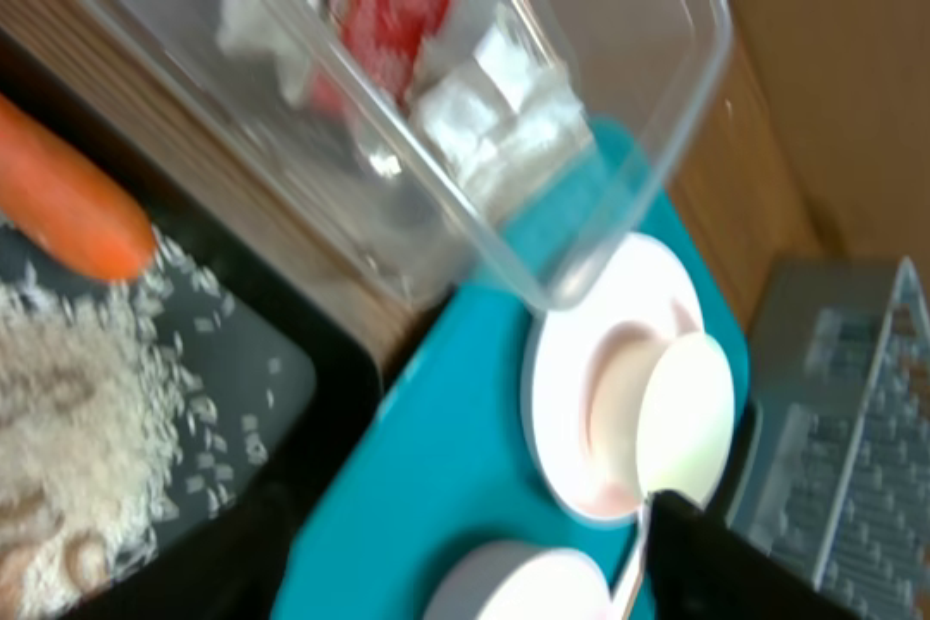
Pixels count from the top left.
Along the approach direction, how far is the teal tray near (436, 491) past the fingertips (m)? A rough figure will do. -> 0.15
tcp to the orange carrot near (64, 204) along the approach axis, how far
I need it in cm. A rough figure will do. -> 9
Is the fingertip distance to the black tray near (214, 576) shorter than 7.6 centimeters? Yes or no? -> yes
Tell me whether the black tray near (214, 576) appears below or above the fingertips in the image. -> below
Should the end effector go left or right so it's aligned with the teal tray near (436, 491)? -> left
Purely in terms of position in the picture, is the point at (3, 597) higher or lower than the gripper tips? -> lower
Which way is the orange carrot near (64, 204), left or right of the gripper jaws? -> left
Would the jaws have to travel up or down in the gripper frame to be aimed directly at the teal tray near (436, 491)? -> down
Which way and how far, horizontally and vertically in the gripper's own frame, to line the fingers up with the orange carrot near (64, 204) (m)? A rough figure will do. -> left by 0.12 / up by 0.03
